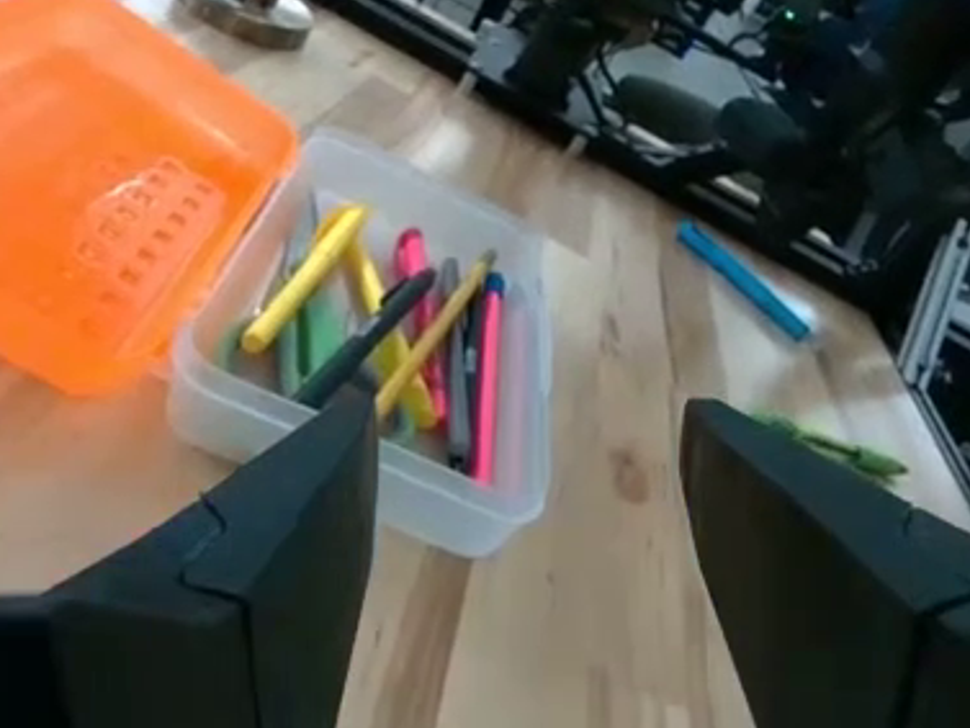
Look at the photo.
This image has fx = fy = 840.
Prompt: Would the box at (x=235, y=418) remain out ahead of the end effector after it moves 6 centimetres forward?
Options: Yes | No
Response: Yes

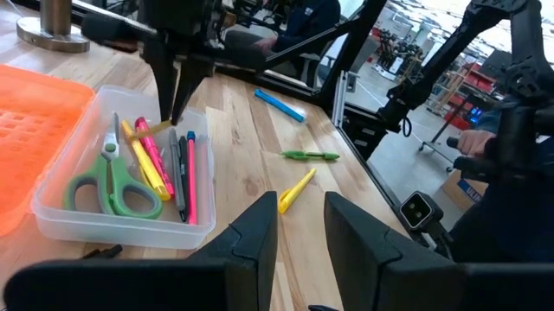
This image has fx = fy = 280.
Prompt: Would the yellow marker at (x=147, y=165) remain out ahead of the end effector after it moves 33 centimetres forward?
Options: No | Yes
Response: No

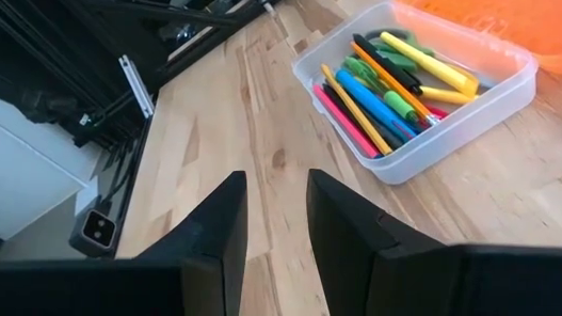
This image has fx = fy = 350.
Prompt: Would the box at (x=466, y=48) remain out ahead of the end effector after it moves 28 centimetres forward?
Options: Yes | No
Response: No

